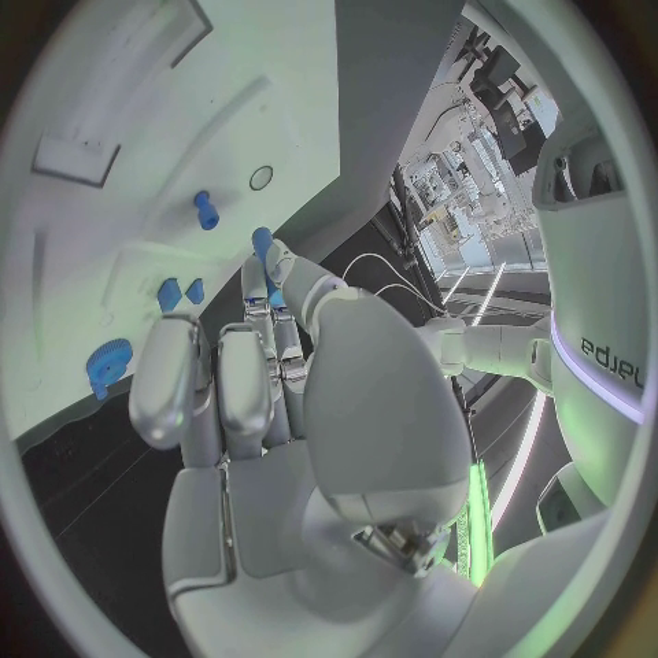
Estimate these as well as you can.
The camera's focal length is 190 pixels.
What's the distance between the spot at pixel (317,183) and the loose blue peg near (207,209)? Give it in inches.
5.8
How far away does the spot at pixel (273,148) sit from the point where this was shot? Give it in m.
0.113
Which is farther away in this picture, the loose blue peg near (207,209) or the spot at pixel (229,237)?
spot at pixel (229,237)
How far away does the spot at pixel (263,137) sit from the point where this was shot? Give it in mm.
99
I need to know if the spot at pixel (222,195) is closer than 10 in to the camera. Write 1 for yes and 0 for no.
1
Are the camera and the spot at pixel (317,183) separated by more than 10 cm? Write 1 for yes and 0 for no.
1
